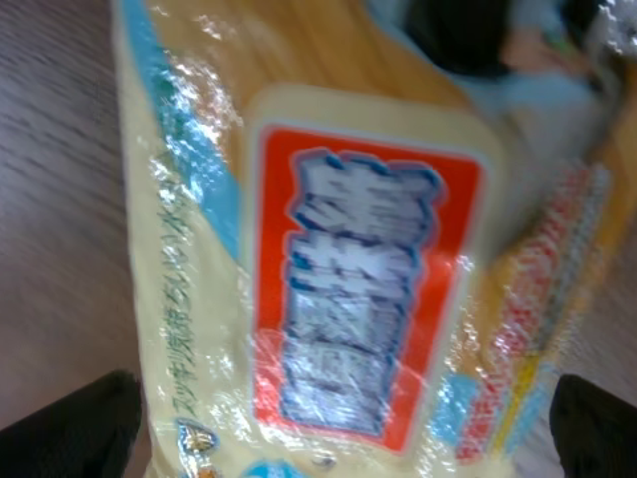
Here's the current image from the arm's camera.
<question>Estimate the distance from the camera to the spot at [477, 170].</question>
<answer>approx. 3.2 inches</answer>
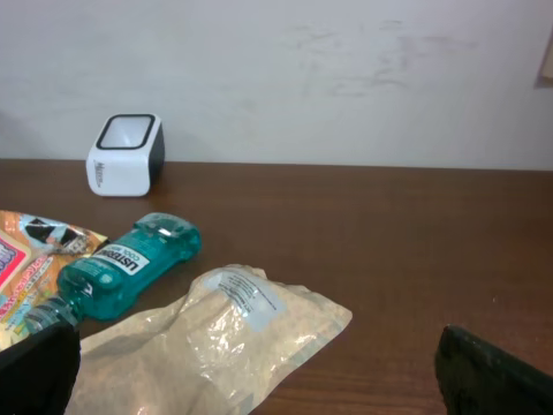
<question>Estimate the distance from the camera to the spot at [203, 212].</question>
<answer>approx. 19.4 inches</answer>
